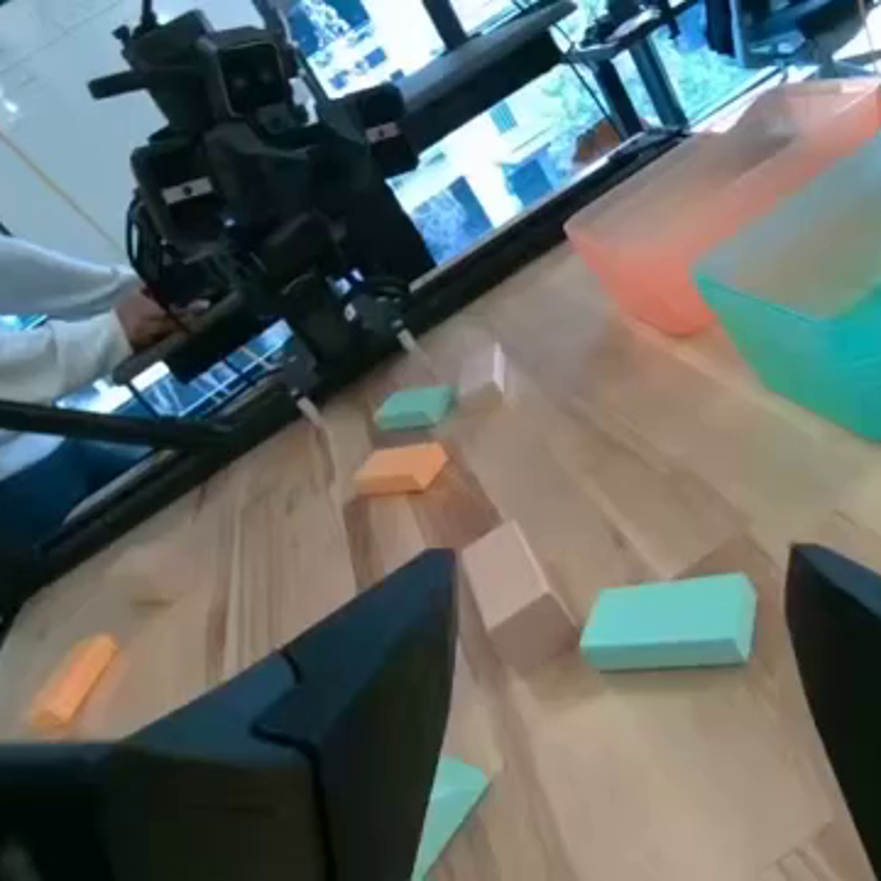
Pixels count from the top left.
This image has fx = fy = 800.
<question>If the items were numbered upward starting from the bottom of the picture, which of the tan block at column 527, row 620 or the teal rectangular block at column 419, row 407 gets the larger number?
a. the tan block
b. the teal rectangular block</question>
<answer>b</answer>
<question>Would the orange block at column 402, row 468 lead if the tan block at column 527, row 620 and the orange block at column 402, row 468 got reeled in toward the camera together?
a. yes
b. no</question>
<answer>b</answer>
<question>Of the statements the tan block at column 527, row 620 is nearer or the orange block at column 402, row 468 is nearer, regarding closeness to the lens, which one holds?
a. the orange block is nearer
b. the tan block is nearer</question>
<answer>b</answer>
